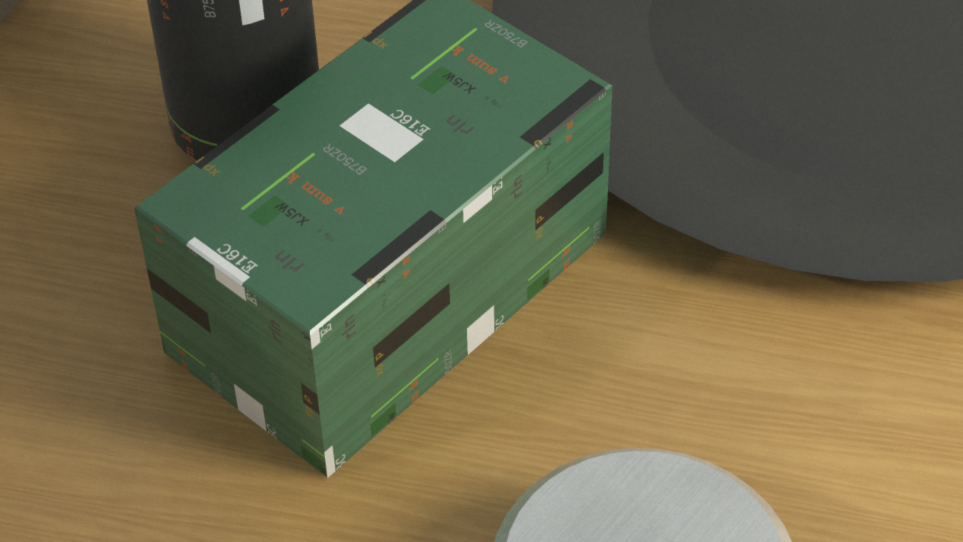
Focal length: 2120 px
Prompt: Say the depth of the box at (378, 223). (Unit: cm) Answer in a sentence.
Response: The box at (378, 223) is at a depth of 61.2 cm.

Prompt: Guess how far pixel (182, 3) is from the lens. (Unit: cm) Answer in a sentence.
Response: From the lens, pixel (182, 3) is about 66.1 cm away.

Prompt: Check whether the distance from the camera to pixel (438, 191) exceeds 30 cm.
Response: yes

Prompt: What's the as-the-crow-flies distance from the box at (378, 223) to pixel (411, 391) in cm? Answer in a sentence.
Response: The distance from the box at (378, 223) to pixel (411, 391) is 6.4 cm.

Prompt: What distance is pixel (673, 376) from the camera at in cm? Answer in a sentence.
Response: In this image, the depth of pixel (673, 376) is roughly 66.2 cm.

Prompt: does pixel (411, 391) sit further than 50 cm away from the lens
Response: yes

